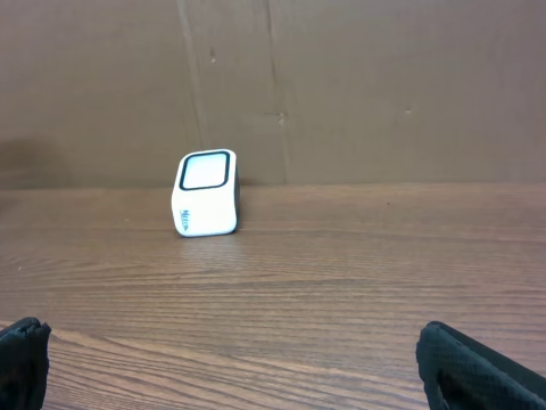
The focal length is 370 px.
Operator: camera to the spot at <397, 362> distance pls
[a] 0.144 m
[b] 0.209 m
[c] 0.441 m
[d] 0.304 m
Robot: d
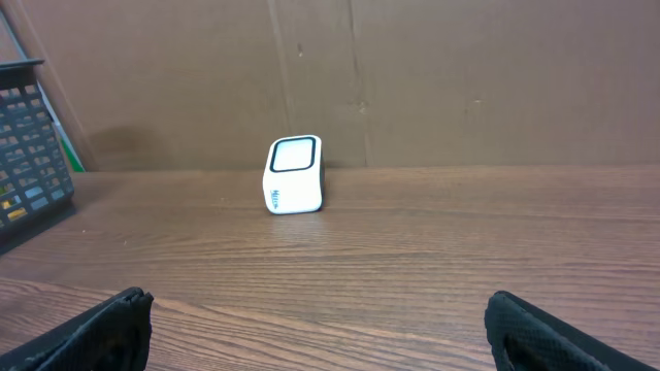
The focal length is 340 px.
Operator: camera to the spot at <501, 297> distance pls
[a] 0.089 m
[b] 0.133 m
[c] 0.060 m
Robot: a
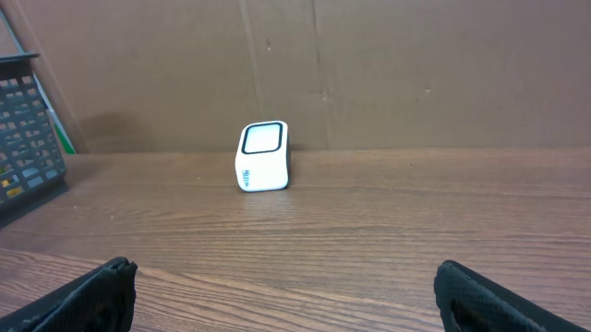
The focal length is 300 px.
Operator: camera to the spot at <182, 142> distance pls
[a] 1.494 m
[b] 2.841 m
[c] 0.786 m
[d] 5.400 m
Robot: c
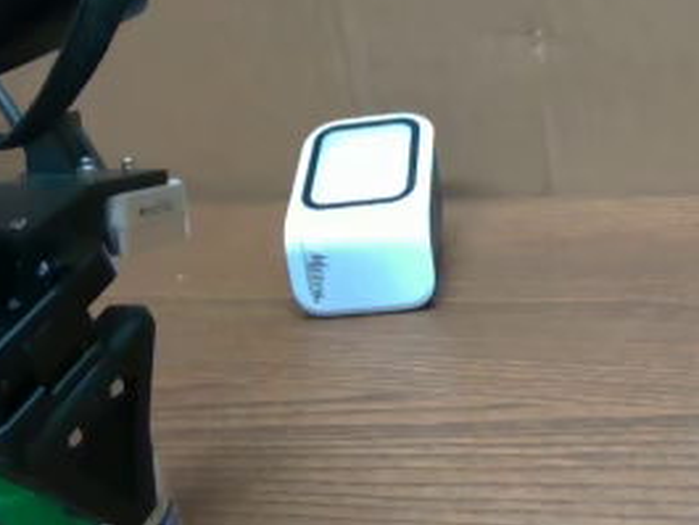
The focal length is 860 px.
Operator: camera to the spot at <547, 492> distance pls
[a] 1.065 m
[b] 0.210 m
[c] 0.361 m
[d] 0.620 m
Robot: c
